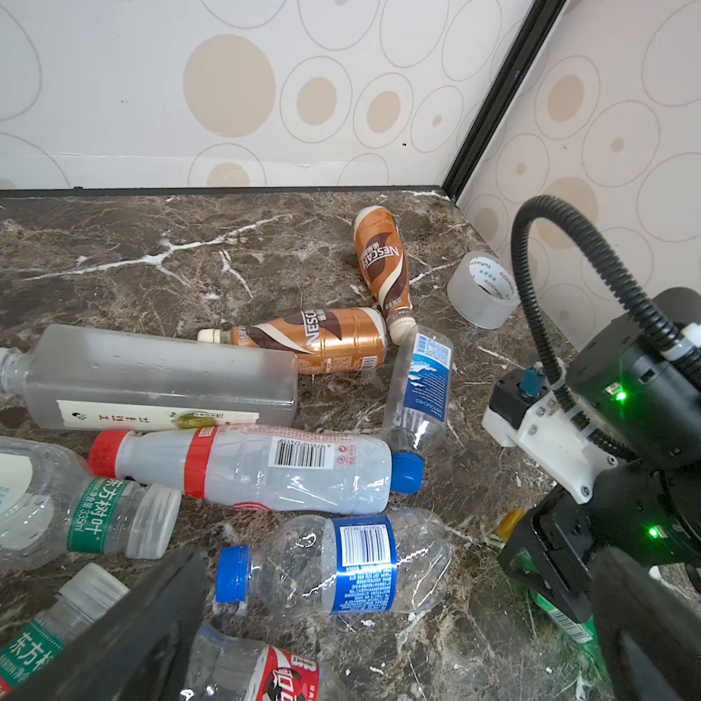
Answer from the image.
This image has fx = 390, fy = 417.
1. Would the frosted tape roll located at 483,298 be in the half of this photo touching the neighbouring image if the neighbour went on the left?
No
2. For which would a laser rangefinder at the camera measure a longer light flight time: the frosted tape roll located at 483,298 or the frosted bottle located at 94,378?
The frosted tape roll
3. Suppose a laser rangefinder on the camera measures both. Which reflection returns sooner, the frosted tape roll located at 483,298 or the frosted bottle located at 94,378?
The frosted bottle
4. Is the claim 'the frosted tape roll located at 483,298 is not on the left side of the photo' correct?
Yes
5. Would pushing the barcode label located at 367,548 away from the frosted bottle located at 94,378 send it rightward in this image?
Yes
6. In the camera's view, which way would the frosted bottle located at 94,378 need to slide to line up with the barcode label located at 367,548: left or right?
Right
